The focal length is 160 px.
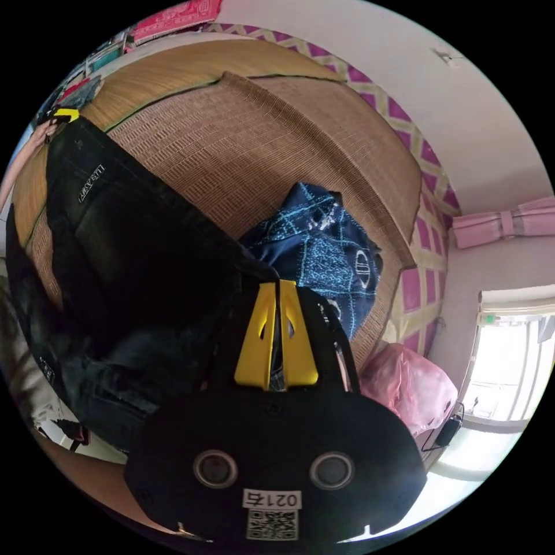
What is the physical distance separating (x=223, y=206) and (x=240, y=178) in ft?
0.30

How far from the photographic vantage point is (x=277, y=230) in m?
0.29

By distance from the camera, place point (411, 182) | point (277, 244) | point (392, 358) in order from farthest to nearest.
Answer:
point (411, 182) → point (392, 358) → point (277, 244)

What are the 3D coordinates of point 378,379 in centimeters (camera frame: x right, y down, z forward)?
(29.9, 28.6, 39.8)

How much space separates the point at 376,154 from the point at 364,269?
0.71 meters

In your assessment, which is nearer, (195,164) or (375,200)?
(195,164)

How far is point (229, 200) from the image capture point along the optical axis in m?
0.33

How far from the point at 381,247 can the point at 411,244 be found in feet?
0.91

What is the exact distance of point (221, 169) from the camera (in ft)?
1.08

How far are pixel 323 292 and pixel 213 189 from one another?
32.6 cm

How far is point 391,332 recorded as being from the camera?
48.5cm

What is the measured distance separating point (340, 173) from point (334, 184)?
0.219ft

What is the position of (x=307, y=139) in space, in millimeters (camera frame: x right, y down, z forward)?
(89, -481, 416)

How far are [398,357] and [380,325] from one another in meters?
0.13

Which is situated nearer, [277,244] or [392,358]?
[277,244]

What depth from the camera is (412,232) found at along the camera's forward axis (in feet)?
2.01

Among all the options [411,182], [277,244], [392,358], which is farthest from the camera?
[411,182]

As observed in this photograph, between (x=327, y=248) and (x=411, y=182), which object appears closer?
(x=327, y=248)

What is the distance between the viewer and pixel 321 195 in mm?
346

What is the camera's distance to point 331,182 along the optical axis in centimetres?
43.7

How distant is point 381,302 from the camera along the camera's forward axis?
471mm

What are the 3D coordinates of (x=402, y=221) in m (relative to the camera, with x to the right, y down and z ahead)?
(0.546, -0.285, 0.589)

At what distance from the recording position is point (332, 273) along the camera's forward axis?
31.4 cm
